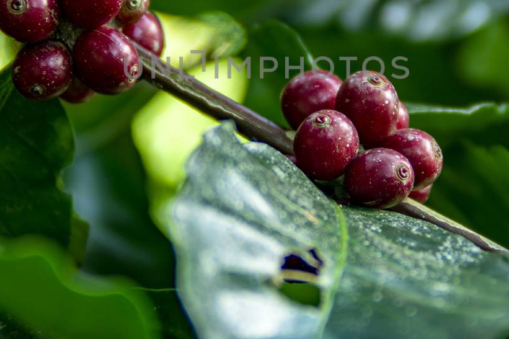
From where the picture was taken, the green leaf near column 28, row 162 is about 27.2 centimeters away.
